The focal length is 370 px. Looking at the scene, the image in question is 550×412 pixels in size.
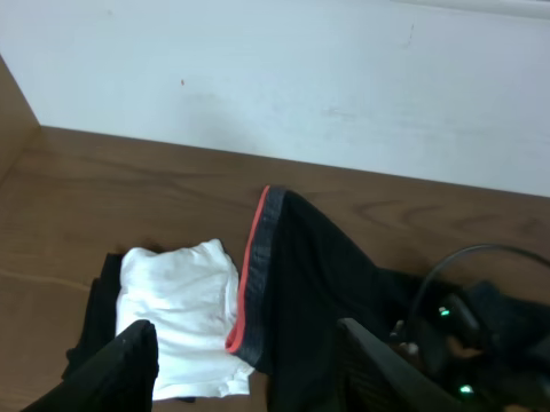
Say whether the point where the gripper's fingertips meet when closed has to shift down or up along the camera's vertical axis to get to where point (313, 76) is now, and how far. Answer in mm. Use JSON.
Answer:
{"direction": "up", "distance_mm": 257}

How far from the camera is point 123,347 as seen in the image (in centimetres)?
7.2

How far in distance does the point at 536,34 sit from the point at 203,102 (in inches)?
21.13

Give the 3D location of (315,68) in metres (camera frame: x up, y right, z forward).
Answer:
(0.232, 0.066, 0.632)

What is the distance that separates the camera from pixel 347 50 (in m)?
0.601

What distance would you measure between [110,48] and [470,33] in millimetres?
580

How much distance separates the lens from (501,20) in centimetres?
54.6

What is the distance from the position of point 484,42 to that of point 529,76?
10.4 centimetres

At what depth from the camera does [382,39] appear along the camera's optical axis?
0.581 metres

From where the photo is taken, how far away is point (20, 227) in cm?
65.8

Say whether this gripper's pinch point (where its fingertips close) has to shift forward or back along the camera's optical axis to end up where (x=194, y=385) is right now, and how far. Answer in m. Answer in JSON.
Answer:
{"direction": "forward", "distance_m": 0.403}

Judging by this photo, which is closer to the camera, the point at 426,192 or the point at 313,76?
the point at 313,76

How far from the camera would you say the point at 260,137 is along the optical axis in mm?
775

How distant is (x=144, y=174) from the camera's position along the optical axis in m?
0.758

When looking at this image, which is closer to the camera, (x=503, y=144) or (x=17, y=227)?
(x=17, y=227)

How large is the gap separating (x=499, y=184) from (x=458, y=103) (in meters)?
0.255

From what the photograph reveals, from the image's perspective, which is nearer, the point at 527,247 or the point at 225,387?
the point at 225,387

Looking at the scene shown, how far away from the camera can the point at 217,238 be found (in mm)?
692

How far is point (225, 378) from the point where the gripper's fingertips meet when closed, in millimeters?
484

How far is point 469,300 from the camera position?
0.417 m

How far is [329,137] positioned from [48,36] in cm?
54.9

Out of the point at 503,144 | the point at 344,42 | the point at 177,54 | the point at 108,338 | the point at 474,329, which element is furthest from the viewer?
the point at 503,144

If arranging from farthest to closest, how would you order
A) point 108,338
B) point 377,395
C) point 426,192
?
1. point 426,192
2. point 108,338
3. point 377,395

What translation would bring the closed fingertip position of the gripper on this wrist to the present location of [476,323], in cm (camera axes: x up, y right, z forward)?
(-9.3, 22.4, 32.1)

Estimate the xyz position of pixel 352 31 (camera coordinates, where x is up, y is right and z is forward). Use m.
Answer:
(0.266, 0.116, 0.574)

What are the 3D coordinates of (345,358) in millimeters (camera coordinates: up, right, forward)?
(-35, 16, 86)

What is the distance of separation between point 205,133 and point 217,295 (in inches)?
14.17
